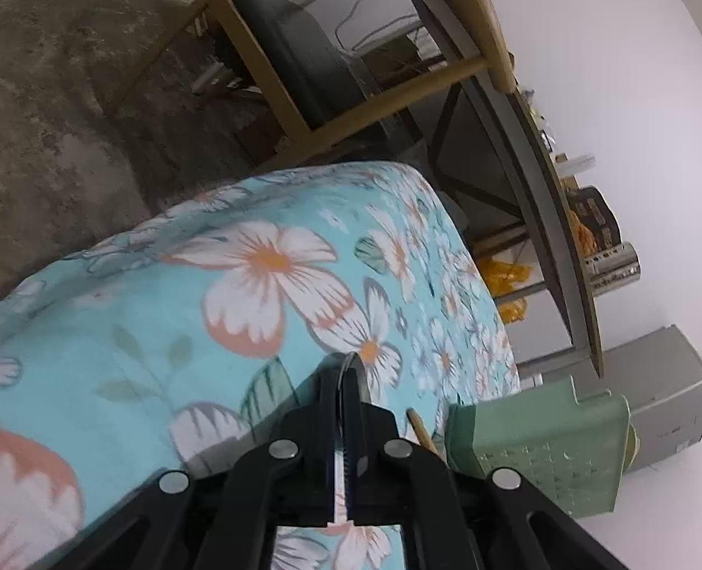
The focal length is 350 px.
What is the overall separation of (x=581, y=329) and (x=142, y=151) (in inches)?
43.41

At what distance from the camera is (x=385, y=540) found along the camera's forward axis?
12.6 cm

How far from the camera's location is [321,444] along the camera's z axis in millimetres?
81

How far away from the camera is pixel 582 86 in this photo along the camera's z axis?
1.423 metres

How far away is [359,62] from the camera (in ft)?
3.610

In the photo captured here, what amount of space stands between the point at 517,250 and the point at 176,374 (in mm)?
1912

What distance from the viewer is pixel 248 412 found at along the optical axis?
9.1 cm

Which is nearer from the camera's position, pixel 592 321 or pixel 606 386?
pixel 592 321

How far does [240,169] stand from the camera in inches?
36.19

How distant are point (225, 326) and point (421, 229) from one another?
273 millimetres

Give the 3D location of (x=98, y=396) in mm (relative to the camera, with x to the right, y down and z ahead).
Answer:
(-56, 25, 60)

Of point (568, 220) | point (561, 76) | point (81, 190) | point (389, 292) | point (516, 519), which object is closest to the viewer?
point (516, 519)

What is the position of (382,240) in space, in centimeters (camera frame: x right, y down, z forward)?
(2.0, -2.7, 21.4)

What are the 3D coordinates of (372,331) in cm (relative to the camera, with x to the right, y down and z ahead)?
(1.0, 2.2, 16.2)

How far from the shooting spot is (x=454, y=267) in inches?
16.70

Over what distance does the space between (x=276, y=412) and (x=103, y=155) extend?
0.729 m

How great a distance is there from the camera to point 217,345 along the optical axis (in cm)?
9.3

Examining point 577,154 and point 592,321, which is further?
point 577,154

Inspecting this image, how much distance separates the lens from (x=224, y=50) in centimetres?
46.6

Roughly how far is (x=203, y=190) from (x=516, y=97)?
73.4cm

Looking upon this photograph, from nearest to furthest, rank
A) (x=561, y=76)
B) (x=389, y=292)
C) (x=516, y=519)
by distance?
(x=516, y=519) < (x=389, y=292) < (x=561, y=76)

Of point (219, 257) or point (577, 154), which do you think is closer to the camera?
point (219, 257)

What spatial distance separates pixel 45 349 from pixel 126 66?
966mm
